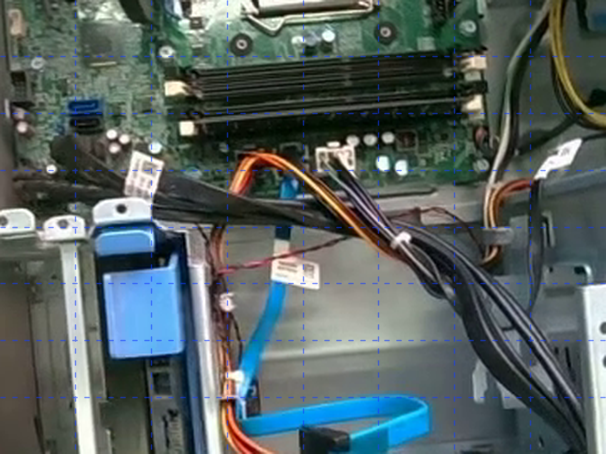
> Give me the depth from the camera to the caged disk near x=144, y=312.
About 19.6 cm.
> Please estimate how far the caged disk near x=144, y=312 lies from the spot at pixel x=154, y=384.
About 2.4 cm.
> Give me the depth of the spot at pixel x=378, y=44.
About 35.0 cm.
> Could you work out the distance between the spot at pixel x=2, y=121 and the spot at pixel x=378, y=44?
About 19.3 cm.
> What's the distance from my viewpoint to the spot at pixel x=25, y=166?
About 32.1 cm.
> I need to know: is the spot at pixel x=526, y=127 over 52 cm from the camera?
No.
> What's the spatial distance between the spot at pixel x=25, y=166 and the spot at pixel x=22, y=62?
About 5.6 cm.
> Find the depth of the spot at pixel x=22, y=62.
About 33.4 cm.
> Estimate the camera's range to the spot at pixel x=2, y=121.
About 32.0 cm.
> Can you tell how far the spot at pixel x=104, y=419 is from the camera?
About 19.7 cm.
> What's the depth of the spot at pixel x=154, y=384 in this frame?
About 20.1 cm.
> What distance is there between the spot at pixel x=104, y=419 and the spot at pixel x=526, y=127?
About 26.7 cm.
